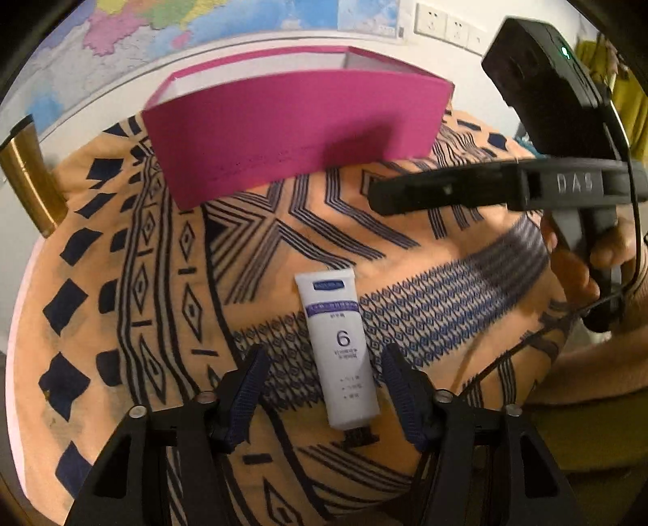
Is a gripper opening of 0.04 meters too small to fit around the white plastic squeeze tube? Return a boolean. False
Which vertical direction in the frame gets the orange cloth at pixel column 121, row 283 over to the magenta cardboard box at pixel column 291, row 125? Up.
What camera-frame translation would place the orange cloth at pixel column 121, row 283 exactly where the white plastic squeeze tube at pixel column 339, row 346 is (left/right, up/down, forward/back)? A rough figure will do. 0.17 meters to the right; 0.03 meters down; 0.03 meters back.
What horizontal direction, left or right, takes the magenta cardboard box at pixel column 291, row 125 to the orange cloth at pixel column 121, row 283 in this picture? Left.
